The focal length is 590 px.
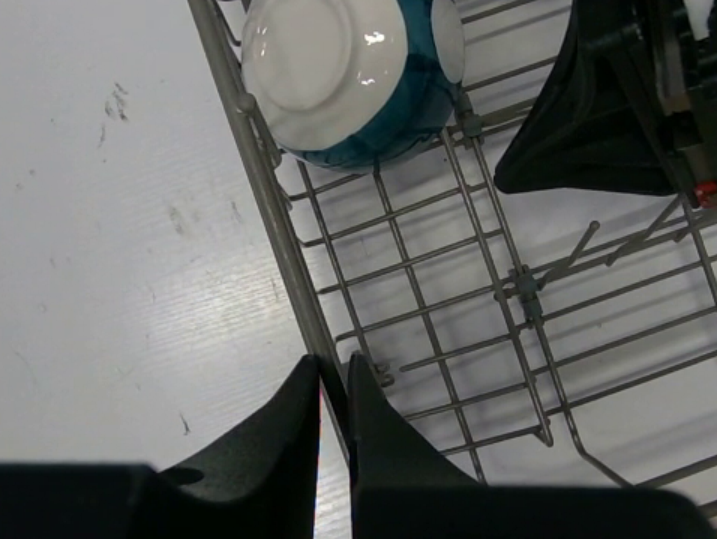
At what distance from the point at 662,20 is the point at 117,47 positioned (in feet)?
1.129

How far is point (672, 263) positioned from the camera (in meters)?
0.382

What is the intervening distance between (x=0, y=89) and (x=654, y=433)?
48.9 centimetres

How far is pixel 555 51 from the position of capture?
38.8 cm

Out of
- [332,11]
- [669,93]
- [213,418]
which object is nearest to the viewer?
[669,93]

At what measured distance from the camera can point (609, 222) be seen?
38.4 cm

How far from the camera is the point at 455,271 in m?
0.381

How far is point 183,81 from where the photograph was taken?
393 millimetres

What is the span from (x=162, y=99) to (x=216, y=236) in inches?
3.84

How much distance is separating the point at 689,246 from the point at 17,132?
45.1 centimetres

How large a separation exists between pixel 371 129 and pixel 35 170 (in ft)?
0.816

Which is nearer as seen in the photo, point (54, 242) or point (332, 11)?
point (332, 11)

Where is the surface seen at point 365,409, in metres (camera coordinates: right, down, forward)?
(0.001, 0.025, 0.104)

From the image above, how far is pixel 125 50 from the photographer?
394 mm

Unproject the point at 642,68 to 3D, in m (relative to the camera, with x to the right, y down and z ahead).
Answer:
(0.083, -0.059, 0.173)

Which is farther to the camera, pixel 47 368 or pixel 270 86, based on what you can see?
pixel 47 368

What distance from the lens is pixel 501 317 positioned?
14.94 inches

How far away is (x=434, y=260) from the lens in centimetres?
38.2

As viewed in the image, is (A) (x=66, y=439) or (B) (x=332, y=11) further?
(A) (x=66, y=439)

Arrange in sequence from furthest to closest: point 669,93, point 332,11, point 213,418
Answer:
point 213,418, point 332,11, point 669,93

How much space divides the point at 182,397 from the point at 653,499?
1.253ft

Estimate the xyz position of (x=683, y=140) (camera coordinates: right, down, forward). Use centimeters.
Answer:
(10.8, -4.3, 19.5)

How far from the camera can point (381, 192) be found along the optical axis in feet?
1.218
